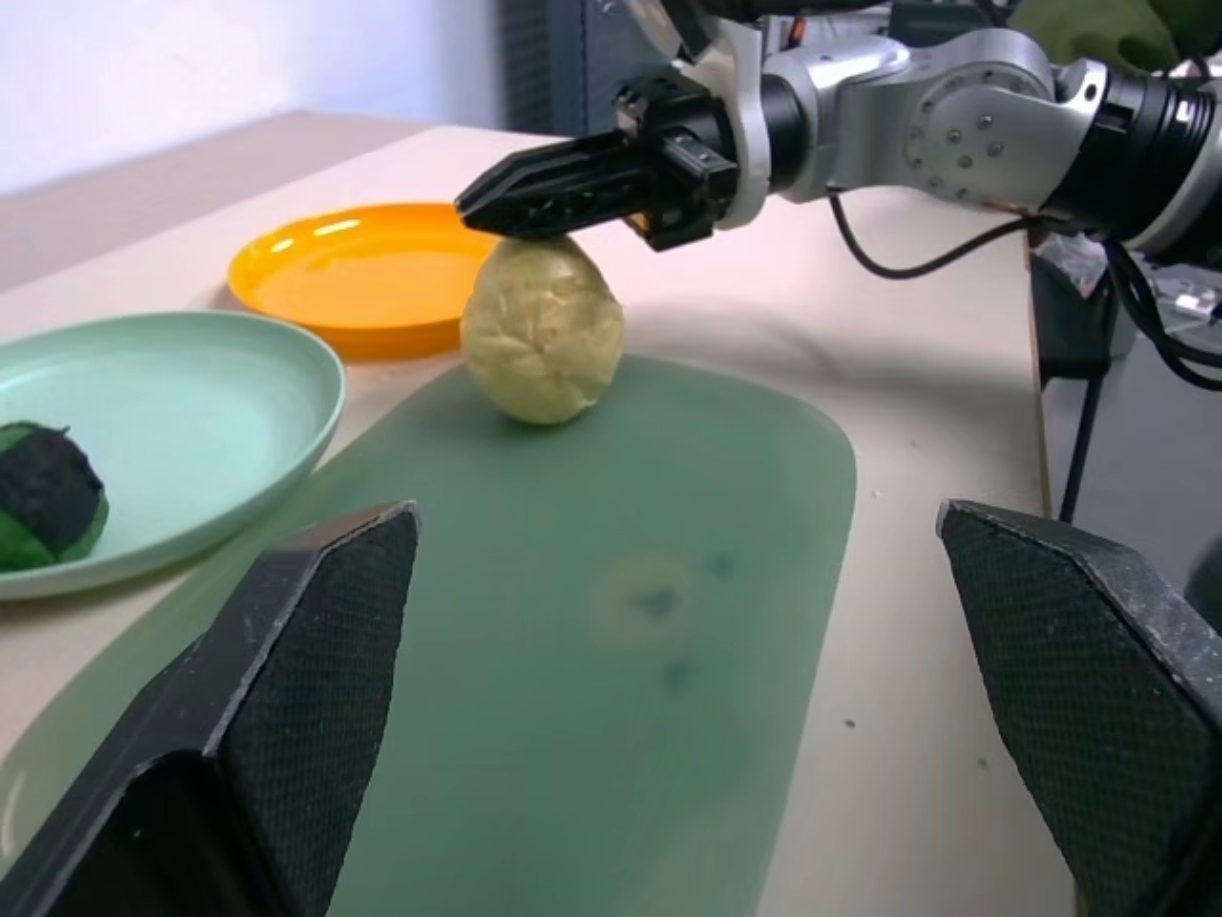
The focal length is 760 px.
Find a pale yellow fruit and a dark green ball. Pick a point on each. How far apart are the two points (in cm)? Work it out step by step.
Pale yellow fruit: pixel (545, 327), depth ≈ 31.2 cm
Dark green ball: pixel (44, 495), depth ≈ 24.6 cm
Difference across the image ≈ 17.3 cm
Depth difference = 31.2 - 24.6 = 6.6 cm
Distance = sqrt(difference across the image^2 + depth difference^2) = sqrt(17.3^2 + 6.6^2) = 18.5 cm
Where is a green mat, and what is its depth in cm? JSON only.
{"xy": [631, 631], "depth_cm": 24.9}
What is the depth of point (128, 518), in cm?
28.8
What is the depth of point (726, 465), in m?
0.32
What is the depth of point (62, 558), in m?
0.25
